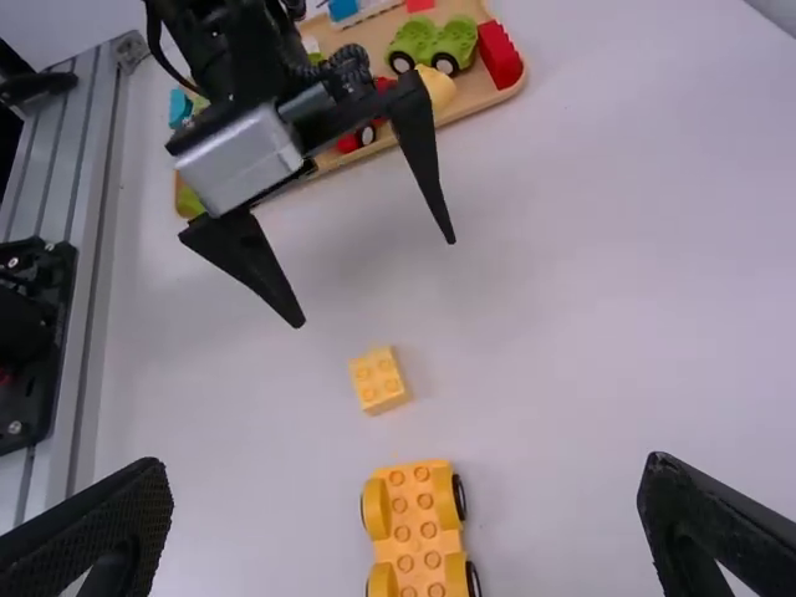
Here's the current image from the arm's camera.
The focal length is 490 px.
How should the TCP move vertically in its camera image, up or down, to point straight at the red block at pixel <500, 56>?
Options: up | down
up
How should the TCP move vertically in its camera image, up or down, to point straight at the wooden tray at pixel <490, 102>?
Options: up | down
up
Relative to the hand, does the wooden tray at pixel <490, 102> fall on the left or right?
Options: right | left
right
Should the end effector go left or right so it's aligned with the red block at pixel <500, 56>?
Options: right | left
right
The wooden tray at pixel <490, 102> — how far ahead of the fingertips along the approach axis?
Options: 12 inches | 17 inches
17 inches
